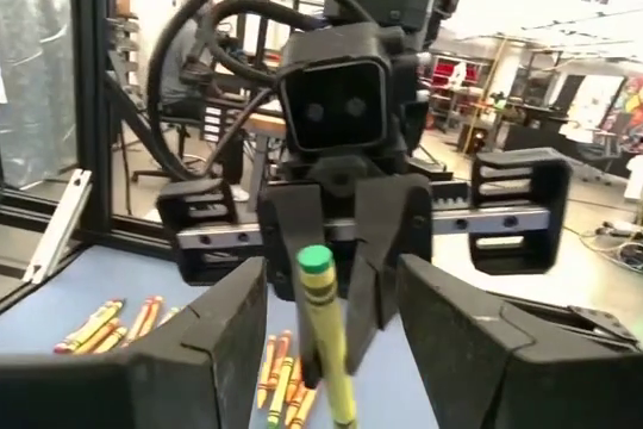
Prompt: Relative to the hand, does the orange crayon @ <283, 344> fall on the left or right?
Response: left

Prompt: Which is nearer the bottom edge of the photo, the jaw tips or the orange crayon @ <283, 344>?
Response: the orange crayon @ <283, 344>

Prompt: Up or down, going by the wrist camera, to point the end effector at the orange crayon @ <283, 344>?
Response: down

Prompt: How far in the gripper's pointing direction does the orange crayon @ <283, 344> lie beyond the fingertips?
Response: about 23.7 cm

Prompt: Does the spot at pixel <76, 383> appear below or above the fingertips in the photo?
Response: below

